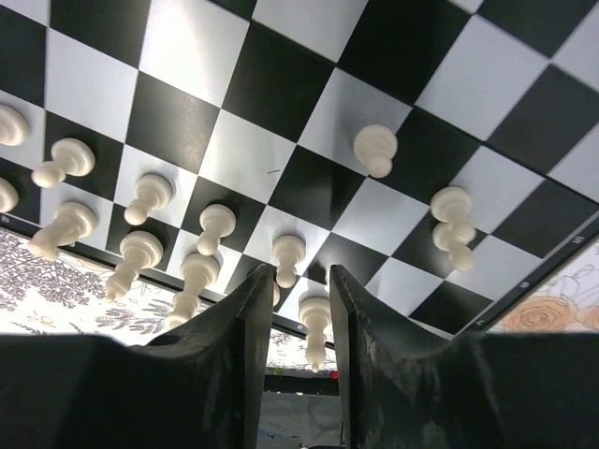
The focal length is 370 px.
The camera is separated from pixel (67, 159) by 5.7 in.
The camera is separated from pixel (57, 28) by 4.9 in.
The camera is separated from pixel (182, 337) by 3.1 in.
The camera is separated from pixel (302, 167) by 5.9 in.
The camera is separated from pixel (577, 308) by 8.2 in.
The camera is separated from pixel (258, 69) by 5.0 in.
